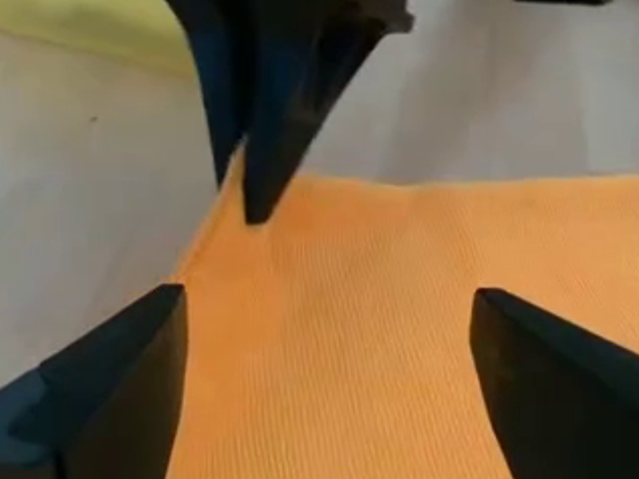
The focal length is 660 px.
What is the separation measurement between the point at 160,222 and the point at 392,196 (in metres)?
0.102

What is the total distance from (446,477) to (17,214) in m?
0.192

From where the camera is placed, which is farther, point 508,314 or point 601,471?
point 508,314

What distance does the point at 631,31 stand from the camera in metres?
0.430

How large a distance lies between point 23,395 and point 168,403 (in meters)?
0.032

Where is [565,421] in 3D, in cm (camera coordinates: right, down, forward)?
(2.8, 2.1, 7.8)

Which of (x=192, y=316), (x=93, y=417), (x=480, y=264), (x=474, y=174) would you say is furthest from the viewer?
(x=474, y=174)

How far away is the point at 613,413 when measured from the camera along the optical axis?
0.071 metres

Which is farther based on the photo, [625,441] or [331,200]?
[331,200]

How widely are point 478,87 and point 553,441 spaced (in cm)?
31.0

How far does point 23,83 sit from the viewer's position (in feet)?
1.041

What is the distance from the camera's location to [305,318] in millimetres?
244

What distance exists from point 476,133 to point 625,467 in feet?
0.929

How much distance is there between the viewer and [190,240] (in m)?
0.263

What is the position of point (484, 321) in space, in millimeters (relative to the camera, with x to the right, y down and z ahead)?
(25, 12, 102)

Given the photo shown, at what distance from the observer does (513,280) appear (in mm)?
270

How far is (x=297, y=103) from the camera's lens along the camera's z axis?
194 mm

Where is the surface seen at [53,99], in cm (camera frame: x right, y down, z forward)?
(-13.2, -7.0, 31.2)

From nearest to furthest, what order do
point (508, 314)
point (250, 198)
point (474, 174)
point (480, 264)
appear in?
point (508, 314)
point (250, 198)
point (480, 264)
point (474, 174)

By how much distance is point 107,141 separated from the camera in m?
0.296

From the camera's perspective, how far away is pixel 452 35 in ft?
1.316
